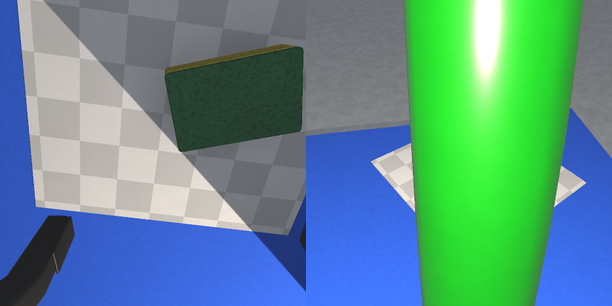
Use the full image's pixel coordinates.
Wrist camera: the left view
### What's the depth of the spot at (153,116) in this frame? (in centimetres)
23.6 centimetres

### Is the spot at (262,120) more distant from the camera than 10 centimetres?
yes

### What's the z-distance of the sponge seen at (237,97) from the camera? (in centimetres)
19.1 centimetres

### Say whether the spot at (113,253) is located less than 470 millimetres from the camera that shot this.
yes

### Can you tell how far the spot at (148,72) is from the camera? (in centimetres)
22.0 centimetres

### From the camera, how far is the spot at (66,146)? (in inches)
10.0 inches

